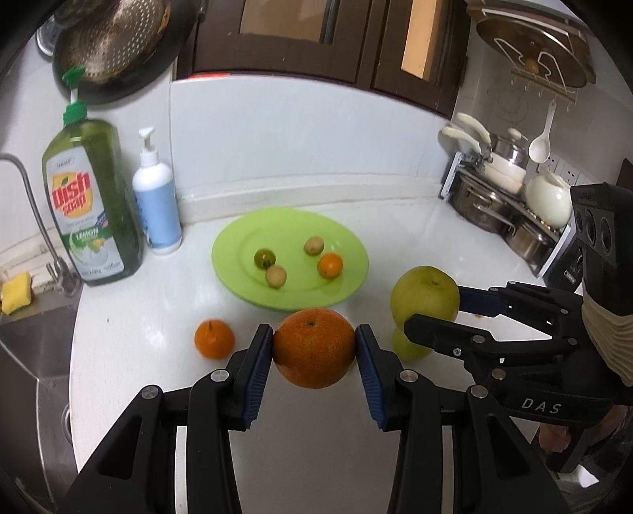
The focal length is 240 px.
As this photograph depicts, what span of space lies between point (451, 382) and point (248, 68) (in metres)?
0.571

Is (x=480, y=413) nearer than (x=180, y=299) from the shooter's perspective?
Yes

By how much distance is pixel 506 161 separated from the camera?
461 mm

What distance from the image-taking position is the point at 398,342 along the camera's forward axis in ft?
0.773

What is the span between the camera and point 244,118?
1.074 feet

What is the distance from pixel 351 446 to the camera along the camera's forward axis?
0.174 metres

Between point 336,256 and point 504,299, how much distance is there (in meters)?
0.217

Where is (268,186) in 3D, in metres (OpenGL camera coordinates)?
(-0.084, 0.154, -0.430)

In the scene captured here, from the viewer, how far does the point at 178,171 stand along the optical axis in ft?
1.086

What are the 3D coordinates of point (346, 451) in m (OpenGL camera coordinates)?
(0.029, -0.162, -0.169)

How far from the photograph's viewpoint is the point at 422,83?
463 millimetres

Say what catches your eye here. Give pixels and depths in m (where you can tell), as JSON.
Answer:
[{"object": "large orange", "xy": [315, 348], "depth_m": 0.102}, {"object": "white desk", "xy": [139, 308], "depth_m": 0.243}, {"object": "smaller green fruit", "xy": [408, 348]}, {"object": "small tangerine", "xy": [215, 339], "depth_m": 0.204}, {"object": "green plate", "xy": [237, 253], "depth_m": 0.329}, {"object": "white kettle", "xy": [548, 198]}]

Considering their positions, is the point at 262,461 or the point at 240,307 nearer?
the point at 262,461

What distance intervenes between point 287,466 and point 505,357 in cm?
18.3

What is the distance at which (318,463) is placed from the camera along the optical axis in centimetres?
15.9

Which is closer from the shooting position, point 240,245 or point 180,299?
point 180,299

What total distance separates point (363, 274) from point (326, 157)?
0.265m

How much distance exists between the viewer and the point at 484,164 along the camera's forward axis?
51.8cm
